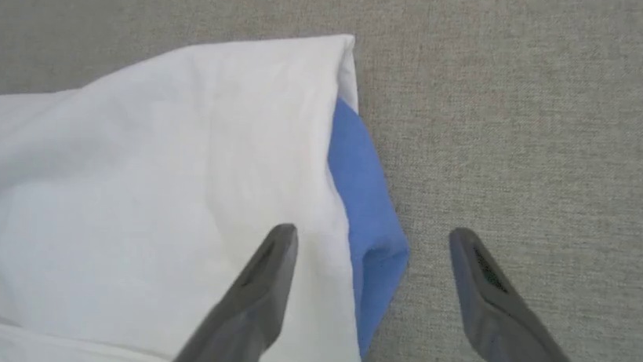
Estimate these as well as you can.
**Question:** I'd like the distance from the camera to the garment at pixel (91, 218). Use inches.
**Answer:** 6.5 in

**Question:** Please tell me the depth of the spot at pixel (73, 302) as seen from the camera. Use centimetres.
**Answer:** 16.6 cm

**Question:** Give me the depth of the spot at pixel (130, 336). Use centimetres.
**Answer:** 15.6 cm

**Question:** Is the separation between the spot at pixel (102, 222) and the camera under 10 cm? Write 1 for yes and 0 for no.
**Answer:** 0

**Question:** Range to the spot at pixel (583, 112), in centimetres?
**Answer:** 13.3 cm

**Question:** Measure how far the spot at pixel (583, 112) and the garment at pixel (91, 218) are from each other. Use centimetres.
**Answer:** 19.7 cm

